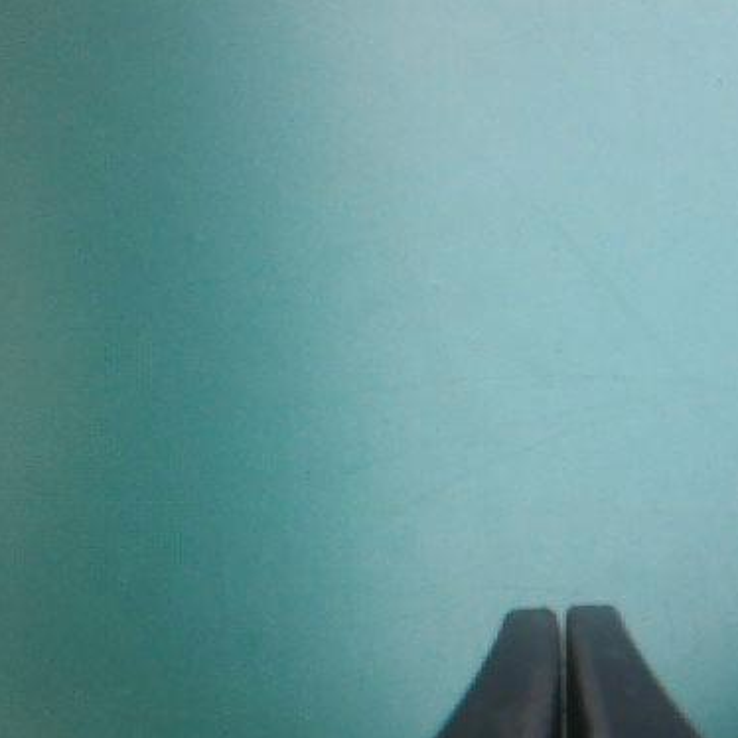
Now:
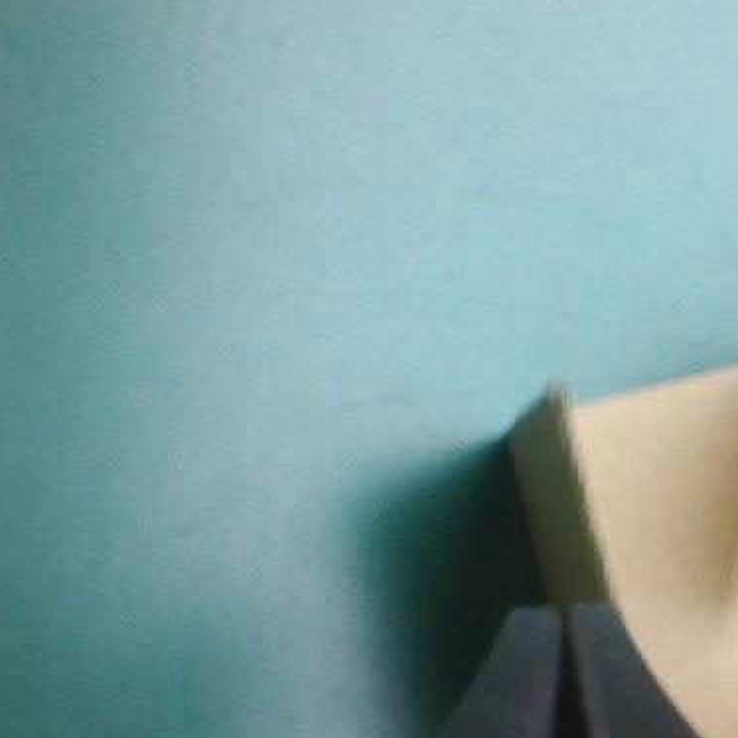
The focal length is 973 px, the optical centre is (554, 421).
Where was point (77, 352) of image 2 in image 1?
[63, 494]
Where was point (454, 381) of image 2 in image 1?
[362, 453]
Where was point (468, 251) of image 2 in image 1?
[360, 348]
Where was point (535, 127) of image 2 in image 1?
[406, 235]
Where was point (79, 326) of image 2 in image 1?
[63, 475]
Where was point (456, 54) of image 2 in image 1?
[330, 198]
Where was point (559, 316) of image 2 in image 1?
[448, 381]
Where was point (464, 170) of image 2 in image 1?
[349, 285]
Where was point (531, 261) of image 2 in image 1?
[417, 342]
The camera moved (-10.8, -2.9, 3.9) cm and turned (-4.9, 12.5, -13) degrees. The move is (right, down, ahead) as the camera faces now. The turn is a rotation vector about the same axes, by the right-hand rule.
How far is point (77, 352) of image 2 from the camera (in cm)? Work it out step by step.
Same point in image 1: (63, 494)
Lens distortion: small
Without the rotation = (63, 494) rotated by (4.9, -12.5, 13) degrees = (-236, 259)
Disparity in x = -236 - 77 = -313 px
Pixels from centre = -236 - 554 = -790 px
Depth = (focal length * move right - pixels from centre * move ahead) / disparity = (973 * (-10.8) - (-790) * 3.9) / (-313) = (-10508.4 - (-3081)) / (-313) = -7427.4 / (-313) = 23.7 cm
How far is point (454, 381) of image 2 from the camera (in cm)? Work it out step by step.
Same point in image 1: (362, 453)
Lens distortion: small
Without the rotation = (362, 453) rotated by (4.9, -12.5, 13) degrees = (136, 297)
Disparity in x = 136 - 454 = -318 px
Pixels from centre = 136 - 554 = -418 px
Depth = (focal length * move right - pixels from centre * move ahead) / disparity = (973 * (-10.8) - (-418) * 3.9) / (-318) = (-10508.4 - (-1630.2)) / (-318) = -8878.2 / (-318) = 27.9 cm
